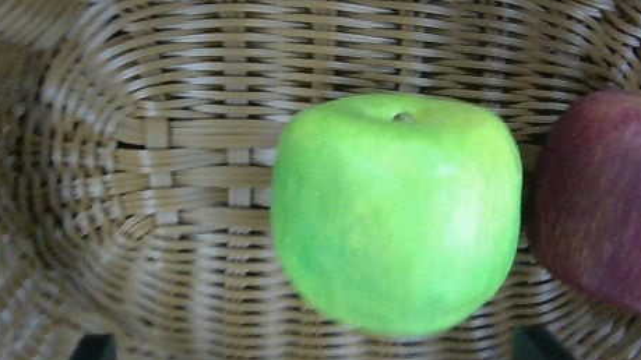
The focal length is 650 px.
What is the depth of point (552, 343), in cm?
13.4
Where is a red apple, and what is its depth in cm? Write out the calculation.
Position in the image: (617, 222)
Edges: (617, 90), (617, 303)
Apparent size = 303 - 90 = 213 px
True size ~ 7.2 cm
Distance = focal length * true size / apparent size = 650 * 7.2 / 213 = 22.0 cm
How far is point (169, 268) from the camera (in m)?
0.253
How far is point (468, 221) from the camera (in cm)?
18.4
